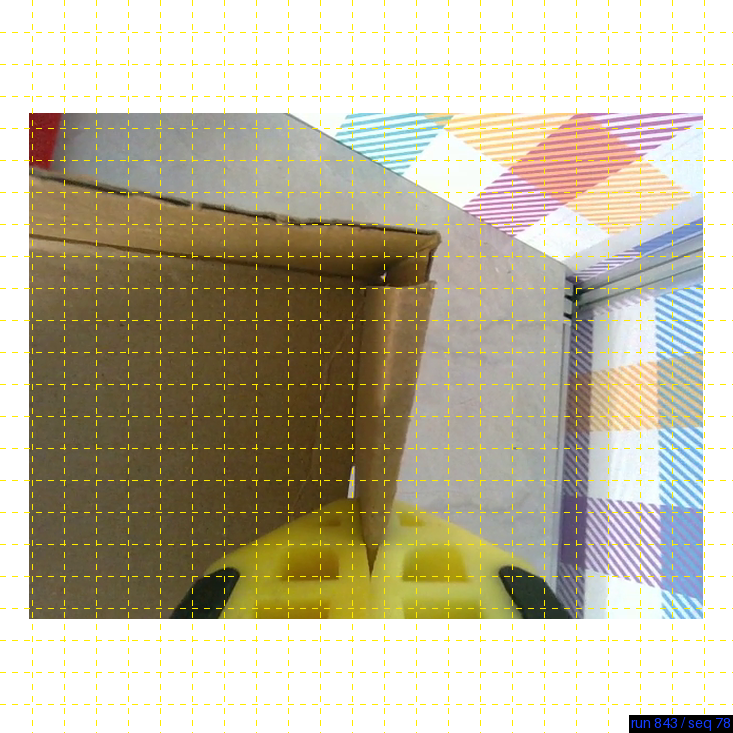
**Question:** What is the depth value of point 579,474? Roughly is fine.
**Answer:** About 0.56 m

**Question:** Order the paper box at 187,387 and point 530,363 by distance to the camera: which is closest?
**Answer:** The paper box at 187,387

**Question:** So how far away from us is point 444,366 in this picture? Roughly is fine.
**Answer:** About 0.46 m

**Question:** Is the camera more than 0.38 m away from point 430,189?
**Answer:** Yes

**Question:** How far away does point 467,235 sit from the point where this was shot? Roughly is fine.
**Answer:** About 0.51 m

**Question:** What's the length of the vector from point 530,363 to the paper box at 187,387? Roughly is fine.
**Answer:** About 0.49 m

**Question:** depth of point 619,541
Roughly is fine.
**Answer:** About 0.49 m

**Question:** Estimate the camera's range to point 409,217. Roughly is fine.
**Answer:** About 0.47 m

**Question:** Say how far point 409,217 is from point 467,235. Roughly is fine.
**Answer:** About 0.08 m

